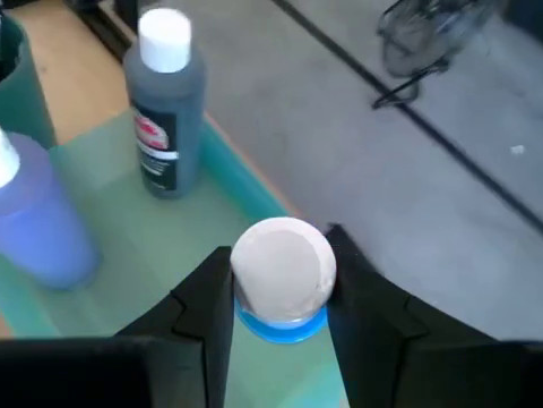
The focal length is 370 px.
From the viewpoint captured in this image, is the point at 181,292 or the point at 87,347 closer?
the point at 87,347

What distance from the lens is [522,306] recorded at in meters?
1.35

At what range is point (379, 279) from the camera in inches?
3.36

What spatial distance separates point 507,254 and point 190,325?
1.64 m

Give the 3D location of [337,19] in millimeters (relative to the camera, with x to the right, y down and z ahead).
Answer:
(323, -909, 1825)

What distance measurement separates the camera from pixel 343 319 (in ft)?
0.29

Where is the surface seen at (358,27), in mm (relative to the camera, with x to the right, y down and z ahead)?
(423, -869, 1830)

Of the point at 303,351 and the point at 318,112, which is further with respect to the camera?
the point at 318,112

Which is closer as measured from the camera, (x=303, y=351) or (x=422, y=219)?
(x=303, y=351)

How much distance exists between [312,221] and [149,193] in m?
1.03

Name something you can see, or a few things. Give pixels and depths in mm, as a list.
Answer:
- grey bottle (165, 116): 221 mm
- white cap (282, 266): 90 mm
- purple bottle (13, 215): 159 mm

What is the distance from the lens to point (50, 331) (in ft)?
0.85

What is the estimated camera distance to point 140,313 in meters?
0.28

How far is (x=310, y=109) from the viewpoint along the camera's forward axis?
1533 millimetres

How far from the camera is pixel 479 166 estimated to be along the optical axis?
1.59 metres

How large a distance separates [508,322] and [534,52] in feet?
5.01

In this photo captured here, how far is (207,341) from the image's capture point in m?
0.06

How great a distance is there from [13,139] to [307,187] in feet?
4.03
